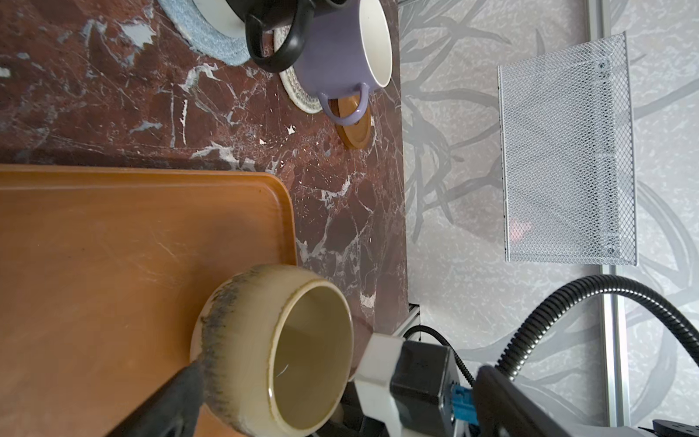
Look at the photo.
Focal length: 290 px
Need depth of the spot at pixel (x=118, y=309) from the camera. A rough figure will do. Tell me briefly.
Depth: 17 cm.

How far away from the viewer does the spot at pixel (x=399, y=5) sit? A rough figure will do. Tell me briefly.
I'd estimate 74 cm.

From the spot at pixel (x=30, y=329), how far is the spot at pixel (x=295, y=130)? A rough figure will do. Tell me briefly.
roughly 26 cm

